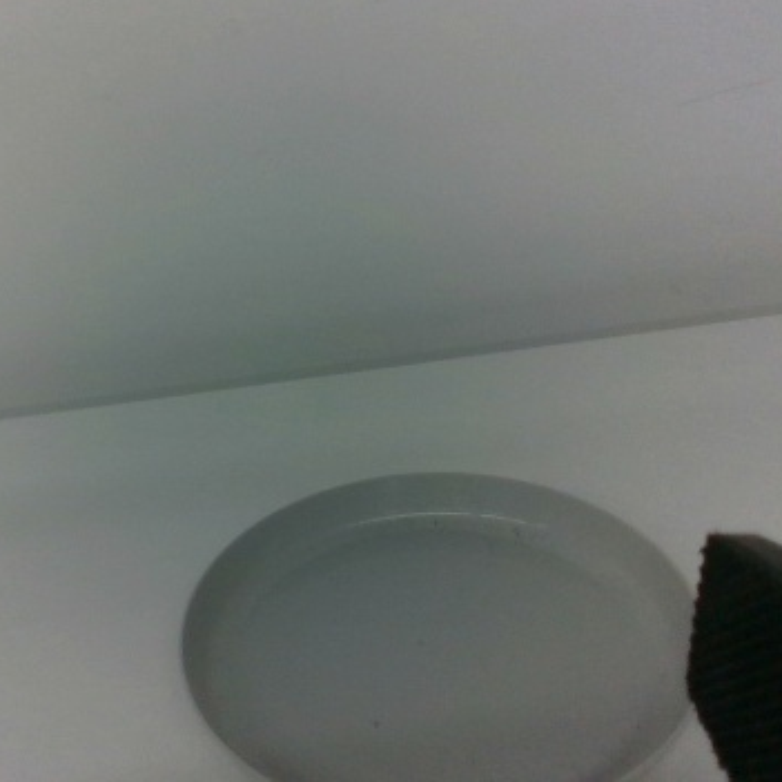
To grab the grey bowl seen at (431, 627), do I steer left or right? right
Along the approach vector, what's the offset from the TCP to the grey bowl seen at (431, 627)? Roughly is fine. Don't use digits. two hundred forty-five millimetres
